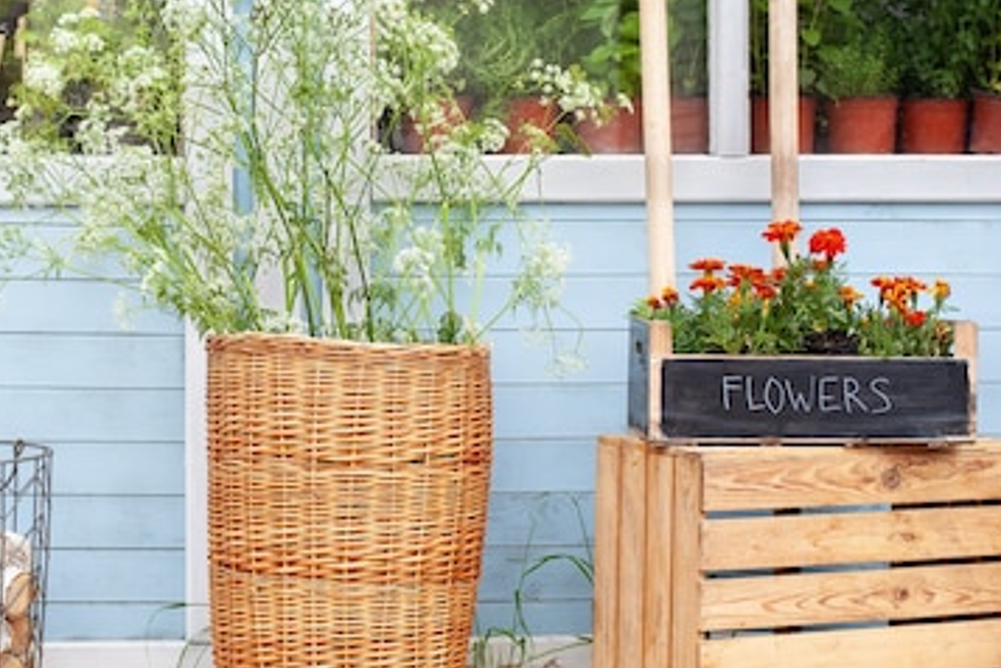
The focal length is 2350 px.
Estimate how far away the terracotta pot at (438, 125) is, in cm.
410.2
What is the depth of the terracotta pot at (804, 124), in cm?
415.2
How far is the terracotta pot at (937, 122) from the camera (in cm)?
416.8
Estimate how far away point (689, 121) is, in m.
4.145
